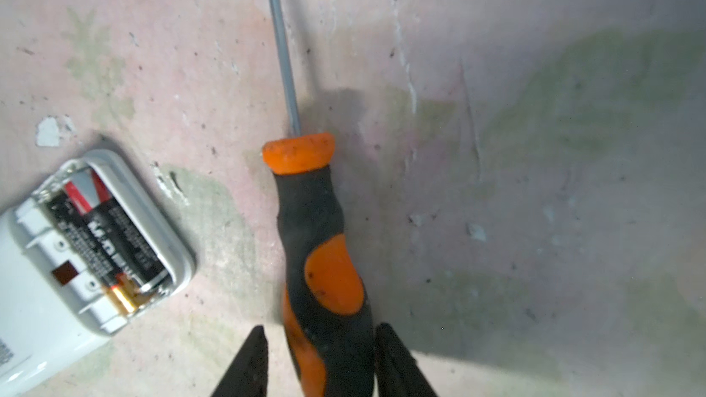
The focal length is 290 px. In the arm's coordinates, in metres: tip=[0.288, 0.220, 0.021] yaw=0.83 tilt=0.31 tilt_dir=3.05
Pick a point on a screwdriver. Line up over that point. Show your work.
Screwdriver: pixel (326, 304)
Going straight down, the gripper lands at: (314, 340)
Gap right in the picture ≈ 0.007 m
Gap up in the picture ≈ 0.025 m
Picture right, in the arm's axes = (cos(yaw), sin(yaw)) = (cos(0.83), sin(0.83)) = (0.675, 0.738)
Picture up, in the arm's axes = (-sin(yaw), cos(yaw)) = (-0.738, 0.675)
Move = gap right × picture right + gap up × picture up = 0.007 × (0.675, 0.738) + 0.025 × (-0.738, 0.675) = (-0.014, 0.022) m
Target = tip + move = (0.288, 0.220) + (-0.014, 0.022) = (0.274, 0.242) m
Distance to move = √((-0.014)² + 0.022²) = 0.026 m
Lined up before moving (within 0.02 m)? 0.026 ≥ 0.02, so no
